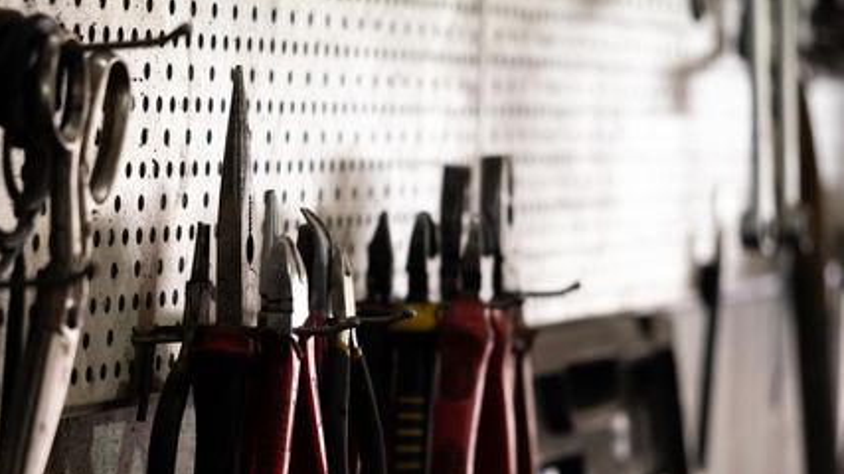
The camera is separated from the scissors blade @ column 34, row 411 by 121.1 cm.
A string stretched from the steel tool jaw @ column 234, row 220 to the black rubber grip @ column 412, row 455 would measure 19.5 cm.
